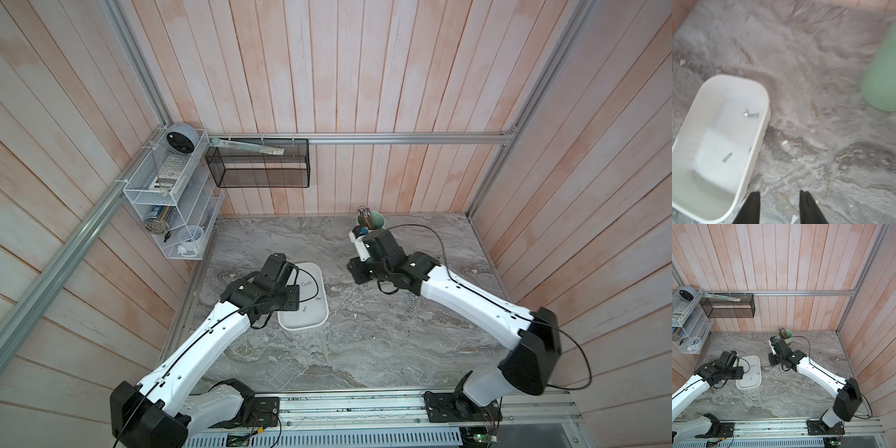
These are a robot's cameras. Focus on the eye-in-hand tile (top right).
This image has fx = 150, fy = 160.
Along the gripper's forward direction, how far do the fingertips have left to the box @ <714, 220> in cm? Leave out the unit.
7.7
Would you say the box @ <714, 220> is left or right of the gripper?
left
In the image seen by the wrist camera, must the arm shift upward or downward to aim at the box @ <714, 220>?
down
